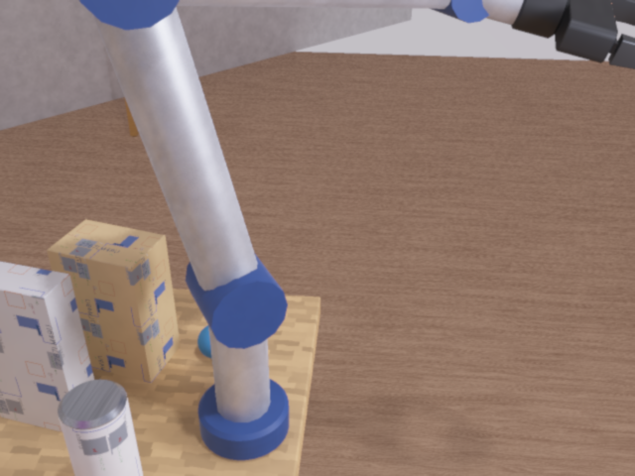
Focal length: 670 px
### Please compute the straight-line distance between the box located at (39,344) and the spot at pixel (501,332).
1.719 m

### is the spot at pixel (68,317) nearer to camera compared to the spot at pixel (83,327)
Yes

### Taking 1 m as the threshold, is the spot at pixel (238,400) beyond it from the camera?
No

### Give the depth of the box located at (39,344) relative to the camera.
0.609 m

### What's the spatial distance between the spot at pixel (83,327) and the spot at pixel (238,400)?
0.211 m

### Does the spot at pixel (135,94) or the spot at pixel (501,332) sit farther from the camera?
The spot at pixel (501,332)

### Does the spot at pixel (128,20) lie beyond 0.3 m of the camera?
Yes

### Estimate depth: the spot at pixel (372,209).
2.764 m

